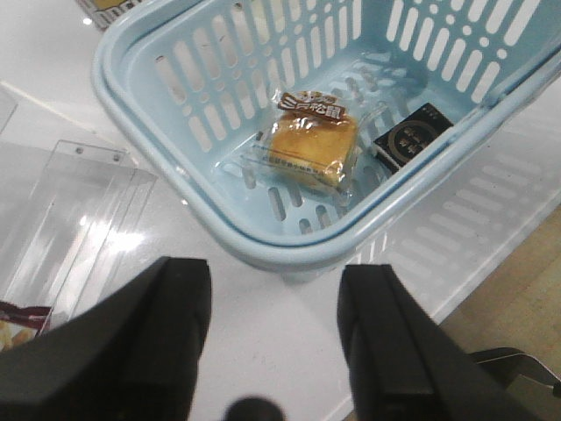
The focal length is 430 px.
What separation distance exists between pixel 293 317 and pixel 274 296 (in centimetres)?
2.5

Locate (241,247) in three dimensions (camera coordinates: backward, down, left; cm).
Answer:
(-22.3, 2.9, 2.1)

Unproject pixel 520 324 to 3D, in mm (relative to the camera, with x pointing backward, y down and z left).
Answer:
(-1111, 341, -612)

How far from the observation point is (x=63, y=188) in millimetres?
472

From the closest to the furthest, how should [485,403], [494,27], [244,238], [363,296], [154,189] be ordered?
[485,403]
[363,296]
[244,238]
[494,27]
[154,189]

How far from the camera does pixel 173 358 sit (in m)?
0.08

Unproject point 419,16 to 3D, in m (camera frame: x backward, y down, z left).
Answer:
(-0.423, -0.171, -0.135)

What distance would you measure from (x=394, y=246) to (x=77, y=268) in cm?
31.0

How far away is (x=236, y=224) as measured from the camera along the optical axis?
0.23 m

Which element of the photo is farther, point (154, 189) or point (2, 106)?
point (154, 189)

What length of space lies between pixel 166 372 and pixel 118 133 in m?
0.46

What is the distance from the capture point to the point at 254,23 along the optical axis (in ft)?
1.22

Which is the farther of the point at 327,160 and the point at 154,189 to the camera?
the point at 154,189

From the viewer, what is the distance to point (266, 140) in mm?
412

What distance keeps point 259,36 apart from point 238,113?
0.08 meters

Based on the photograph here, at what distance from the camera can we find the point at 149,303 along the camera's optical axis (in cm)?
9.4

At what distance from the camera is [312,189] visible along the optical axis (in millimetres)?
434

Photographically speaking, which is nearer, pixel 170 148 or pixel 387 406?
pixel 387 406

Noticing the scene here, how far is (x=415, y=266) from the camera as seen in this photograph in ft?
1.31

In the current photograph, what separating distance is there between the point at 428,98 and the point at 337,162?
147 mm

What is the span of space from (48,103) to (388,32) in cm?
40.9

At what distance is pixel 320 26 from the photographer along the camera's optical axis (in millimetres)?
430

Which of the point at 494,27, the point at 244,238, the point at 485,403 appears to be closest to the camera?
the point at 485,403
